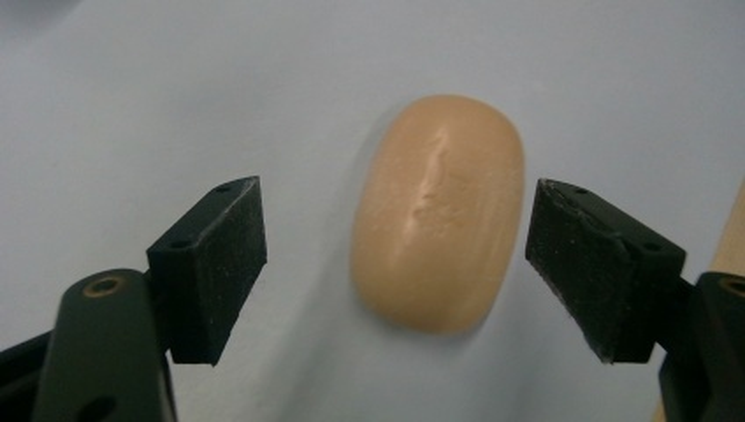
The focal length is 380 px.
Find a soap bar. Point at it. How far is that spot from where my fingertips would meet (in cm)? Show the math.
Where the fingertips would meet: pixel (389, 194), depth ≈ 10.8 cm
Soap bar: pixel (438, 208), depth ≈ 13.6 cm
Forward = object depth − fingertip depth = 13.6 − 10.8 = 2.8 cm
Right of the fingertips ≈ 1.9 cm
Down from the fingertips ≈ 0.4 cm
Straight-line distance = √(forward² + right² + down²) = √(2.8² + 1.9² + 0.4²) = 3.4 cm
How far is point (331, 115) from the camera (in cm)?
17.1
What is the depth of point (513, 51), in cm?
18.0
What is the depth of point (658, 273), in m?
0.070
